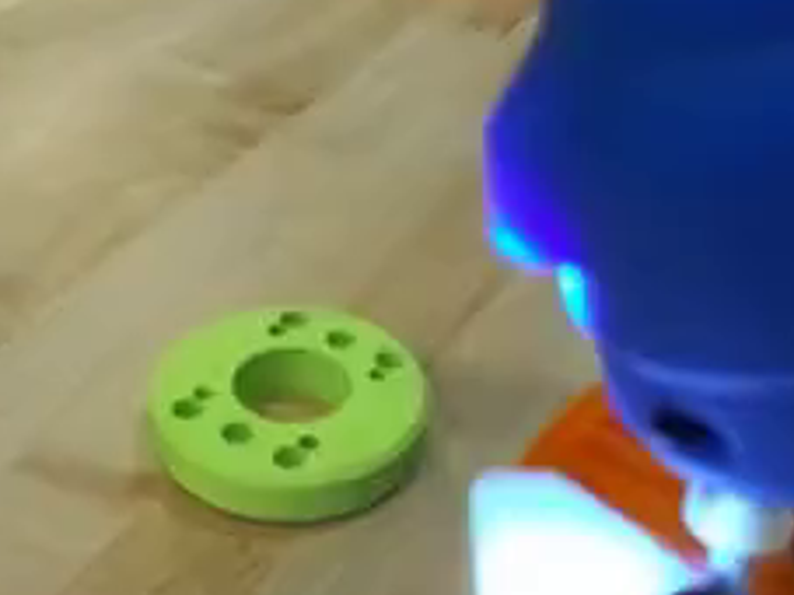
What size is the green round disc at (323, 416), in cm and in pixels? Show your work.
Physical size: about 8.5 cm
Edges: (152, 416), (424, 416)
Apparent size = 424 - 152 = 272 px
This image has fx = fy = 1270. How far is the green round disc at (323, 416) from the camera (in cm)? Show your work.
Depth = focal length * physical size / apparent size = 1270 * 8.5 / 272 = 39.7 cm
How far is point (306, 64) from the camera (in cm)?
64.0
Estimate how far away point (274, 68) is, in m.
0.637
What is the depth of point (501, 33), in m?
0.689
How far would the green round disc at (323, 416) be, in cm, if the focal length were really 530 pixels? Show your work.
Depth = focal length * physical size / apparent size = 530 * 8.5 / 272 = 16.6 cm
